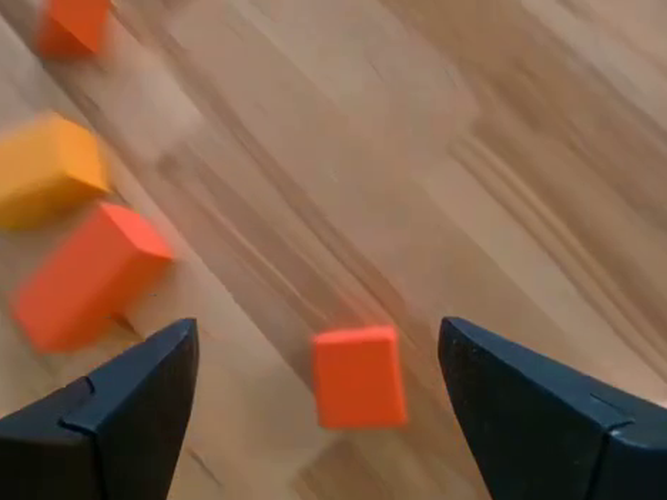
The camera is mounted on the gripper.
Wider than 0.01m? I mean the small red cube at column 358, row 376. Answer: yes
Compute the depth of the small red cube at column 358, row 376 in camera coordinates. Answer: 16.6cm
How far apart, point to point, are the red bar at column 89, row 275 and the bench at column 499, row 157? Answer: 16.5cm
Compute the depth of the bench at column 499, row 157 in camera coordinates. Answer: 17.8cm
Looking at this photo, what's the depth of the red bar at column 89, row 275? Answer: 18.0cm
